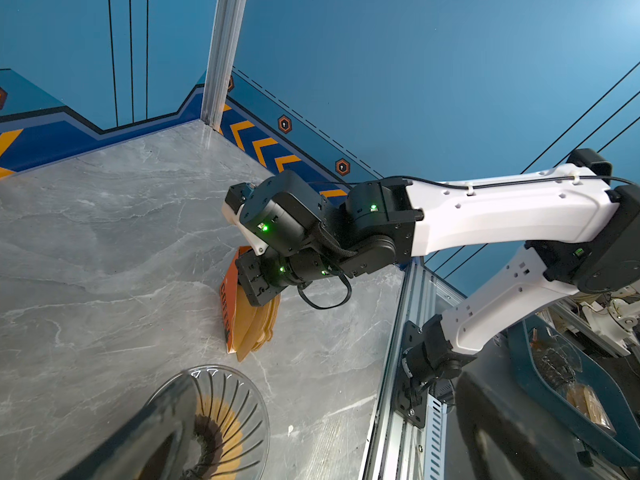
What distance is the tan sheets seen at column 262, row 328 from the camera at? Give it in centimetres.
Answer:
Judging by eye, the tan sheets seen at column 262, row 328 are 42.5 centimeters from the camera.
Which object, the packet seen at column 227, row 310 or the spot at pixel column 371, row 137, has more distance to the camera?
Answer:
Between the packet seen at column 227, row 310 and the spot at pixel column 371, row 137, the greater distance from the camera belongs to the spot at pixel column 371, row 137.
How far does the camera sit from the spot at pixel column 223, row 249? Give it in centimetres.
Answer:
Seen from the camera, the spot at pixel column 223, row 249 lies at a depth of 53.8 centimeters.
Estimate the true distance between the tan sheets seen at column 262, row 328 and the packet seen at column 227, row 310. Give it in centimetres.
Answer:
The packet seen at column 227, row 310 lies at a distance from the tan sheets seen at column 262, row 328 of about 6.4 centimeters.
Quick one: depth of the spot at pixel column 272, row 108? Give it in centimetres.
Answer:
The spot at pixel column 272, row 108 has a depth from the camera of 73.9 centimeters.
